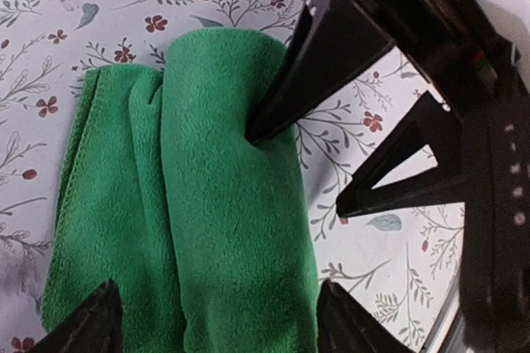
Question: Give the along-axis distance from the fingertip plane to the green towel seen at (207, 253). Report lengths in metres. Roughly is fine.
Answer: Something like 0.02 metres.

